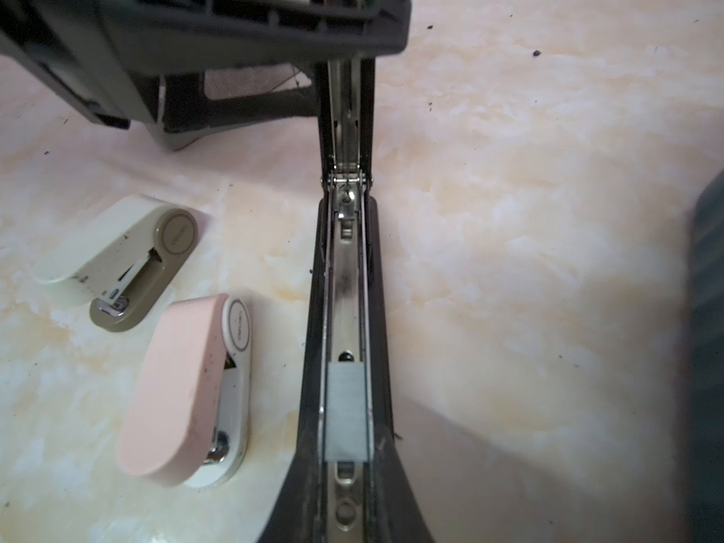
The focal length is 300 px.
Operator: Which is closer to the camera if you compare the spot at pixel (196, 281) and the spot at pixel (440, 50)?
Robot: The spot at pixel (196, 281)
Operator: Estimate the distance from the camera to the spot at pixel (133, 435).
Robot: 86mm
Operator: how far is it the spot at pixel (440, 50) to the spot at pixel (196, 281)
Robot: 245mm
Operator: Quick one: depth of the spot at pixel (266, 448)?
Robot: 117mm
